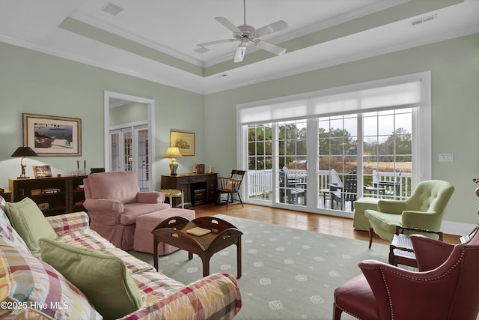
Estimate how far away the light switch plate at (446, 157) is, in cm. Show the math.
Edge pixels: (438, 157), (453, 157)
Actual size ≈ 23.2 cm
Apparent size = 453 − 438 = 15 px
Focal length ≈ 250 px
Distance = focal length × actual size ÷ apparent size = 250 × 23.2 ÷ 15 = 386.7 cm
